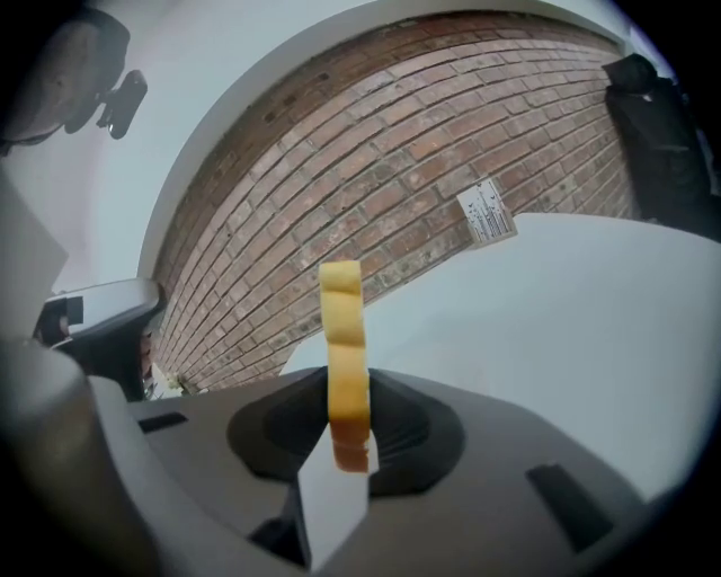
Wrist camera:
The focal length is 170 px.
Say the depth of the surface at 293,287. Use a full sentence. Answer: The surface at 293,287 appears at a camera distance of 19.3 inches.
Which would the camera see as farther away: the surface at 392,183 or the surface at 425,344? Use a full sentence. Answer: Between the surface at 392,183 and the surface at 425,344, the one lying at greater depth is the surface at 392,183.
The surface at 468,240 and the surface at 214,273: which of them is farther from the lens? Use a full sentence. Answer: Measured from the camera, the farther of the surface at 468,240 and the surface at 214,273 is the surface at 214,273.
